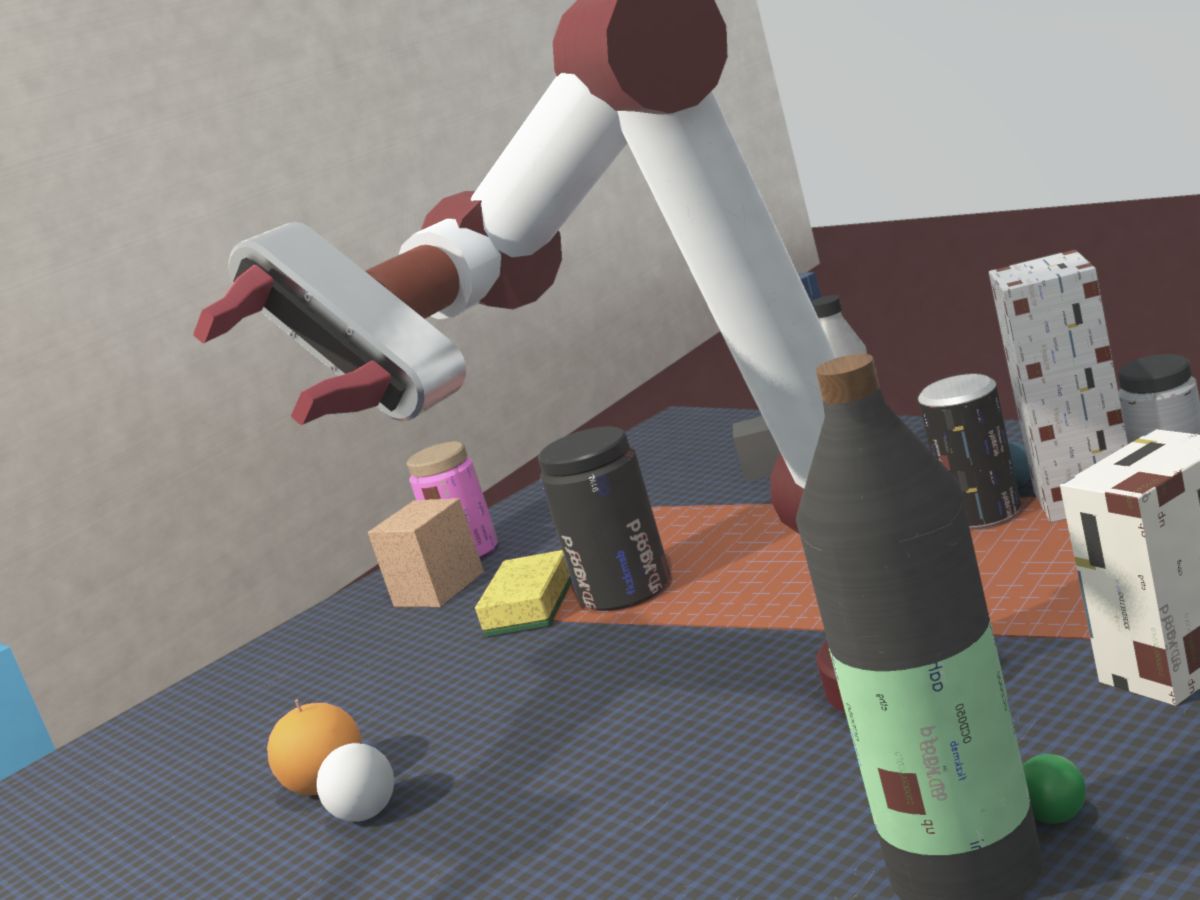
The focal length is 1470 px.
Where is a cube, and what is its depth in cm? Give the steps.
Position in the image: (755, 448)
Endpoints: (749, 419), (764, 476)
Size in pixels = sqrt((764 - 749)**2 + (476 - 419)**2) = 59 px
True size ~ 6.3 cm
Distance = focal length * true size / size in pixels = 1470 * 6.3 / 59 = 157.0 cm
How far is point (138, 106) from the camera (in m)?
3.74
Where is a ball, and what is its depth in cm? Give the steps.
Position in the image: (355, 782)
Endpoints: (328, 810), (382, 755)
Size in pixels = sqrt((382 - 328)**2 + (810 - 755)**2) = 77 px
True size ~ 5.5 cm
Distance = focal length * true size / size in pixels = 1470 * 5.5 / 77 = 105.0 cm
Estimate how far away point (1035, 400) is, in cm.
121.0
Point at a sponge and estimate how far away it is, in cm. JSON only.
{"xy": [524, 594], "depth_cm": 133.7}
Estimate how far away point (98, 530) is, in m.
3.61
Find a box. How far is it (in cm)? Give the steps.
Position in the image: (426, 553)
Endpoints: (409, 503), (443, 604)
Size in pixels = sqrt((443 - 409)**2 + (604 - 503)**2) = 107 px
True size ~ 11.2 cm
Distance = focal length * true size / size in pixels = 1470 * 11.2 / 107 = 153.9 cm
